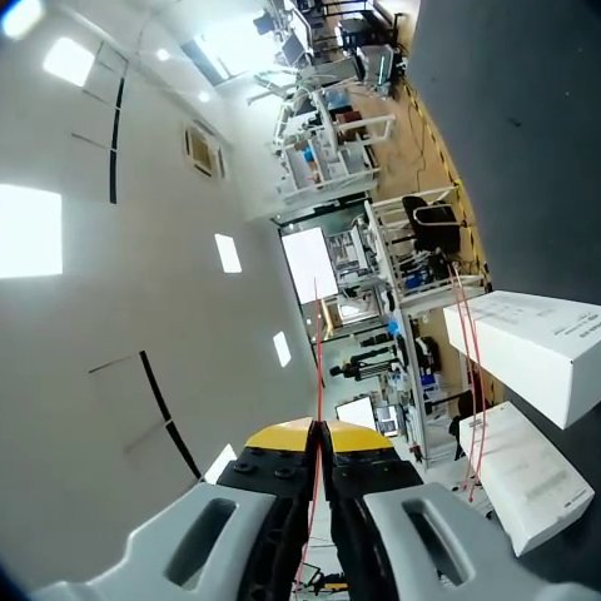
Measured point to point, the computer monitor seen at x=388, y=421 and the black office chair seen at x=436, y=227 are 197 cm apart.
